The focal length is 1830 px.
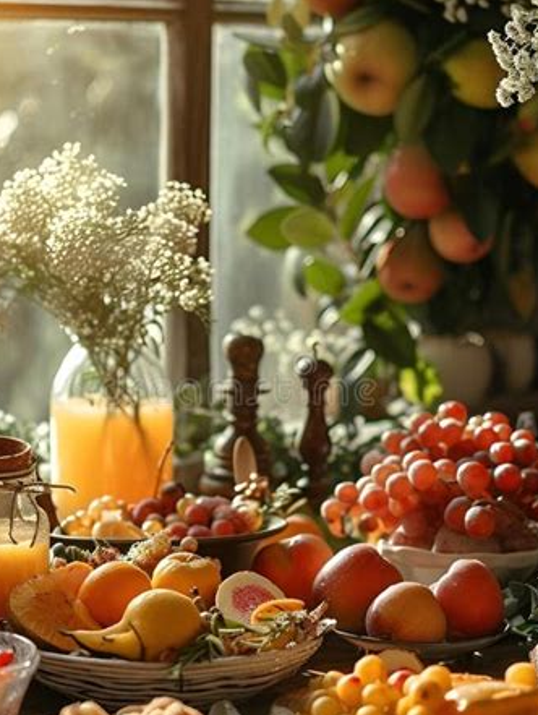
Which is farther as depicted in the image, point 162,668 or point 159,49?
point 159,49

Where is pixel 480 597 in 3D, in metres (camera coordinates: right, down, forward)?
(0.21, 0.24, 1.83)

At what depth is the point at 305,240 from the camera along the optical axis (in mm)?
2857

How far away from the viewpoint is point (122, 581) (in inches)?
69.0

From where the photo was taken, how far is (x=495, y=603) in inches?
72.5

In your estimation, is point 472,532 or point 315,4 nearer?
point 472,532

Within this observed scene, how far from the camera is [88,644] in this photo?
1674mm

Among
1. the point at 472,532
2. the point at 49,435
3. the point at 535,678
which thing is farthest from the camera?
the point at 49,435

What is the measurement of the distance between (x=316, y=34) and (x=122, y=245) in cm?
88

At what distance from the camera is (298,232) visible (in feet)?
9.35

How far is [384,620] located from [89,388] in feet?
1.92

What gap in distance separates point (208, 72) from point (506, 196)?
0.48 metres

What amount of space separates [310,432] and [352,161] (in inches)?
24.6

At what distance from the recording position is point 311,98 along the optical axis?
2.76m

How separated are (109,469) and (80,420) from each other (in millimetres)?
69

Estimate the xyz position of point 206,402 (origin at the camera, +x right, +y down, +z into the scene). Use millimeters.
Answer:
(-91, 66, 2676)

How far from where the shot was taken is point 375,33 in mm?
2572

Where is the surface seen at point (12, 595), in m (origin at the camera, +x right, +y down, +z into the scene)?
(-0.24, 0.23, 1.73)

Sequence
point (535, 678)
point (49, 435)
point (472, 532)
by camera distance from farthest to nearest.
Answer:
point (49, 435) → point (472, 532) → point (535, 678)

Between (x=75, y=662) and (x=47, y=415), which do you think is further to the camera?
(x=47, y=415)

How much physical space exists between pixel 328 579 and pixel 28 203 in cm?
61

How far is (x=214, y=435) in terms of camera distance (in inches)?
103

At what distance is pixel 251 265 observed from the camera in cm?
297
